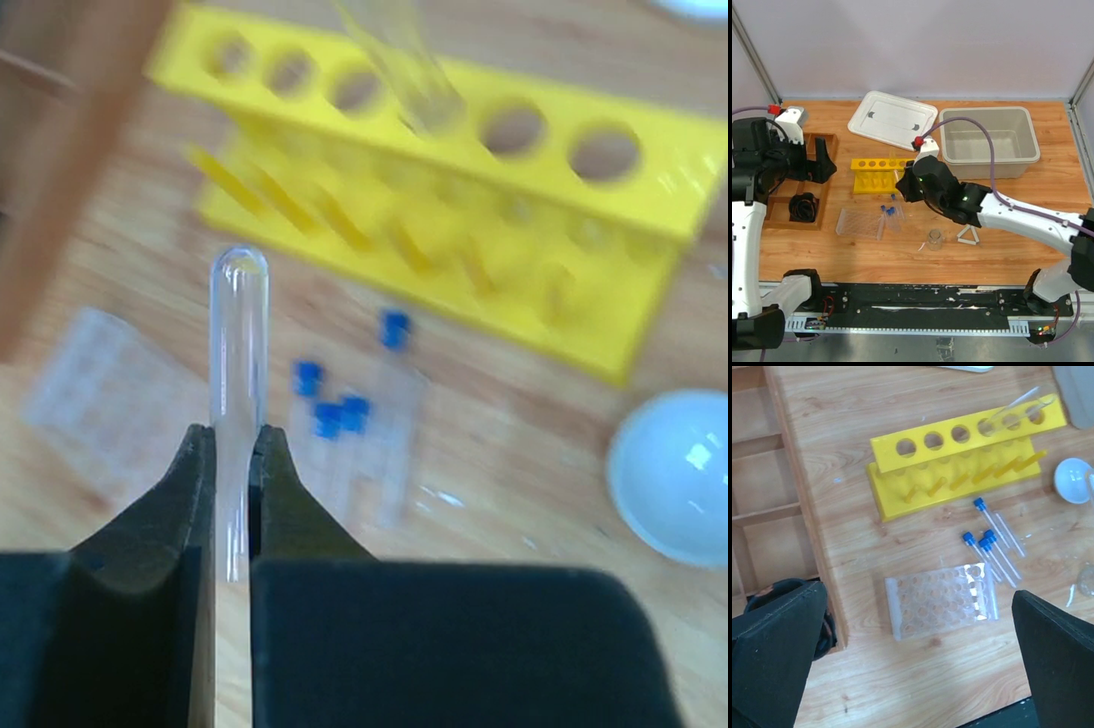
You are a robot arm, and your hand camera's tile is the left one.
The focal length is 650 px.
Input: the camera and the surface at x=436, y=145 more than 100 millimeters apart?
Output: yes
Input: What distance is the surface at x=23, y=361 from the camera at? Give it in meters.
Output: The camera sees the surface at x=23, y=361 at a depth of 0.389 meters.
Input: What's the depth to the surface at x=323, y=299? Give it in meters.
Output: From the viewpoint of this photo, the surface at x=323, y=299 is 0.344 meters away.
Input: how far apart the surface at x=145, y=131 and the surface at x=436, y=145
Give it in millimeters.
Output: The vector from the surface at x=145, y=131 to the surface at x=436, y=145 has a length of 229 millimeters.
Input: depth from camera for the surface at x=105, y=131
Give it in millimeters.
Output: The camera sees the surface at x=105, y=131 at a depth of 380 millimeters.
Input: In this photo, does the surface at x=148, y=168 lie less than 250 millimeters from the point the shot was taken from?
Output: no
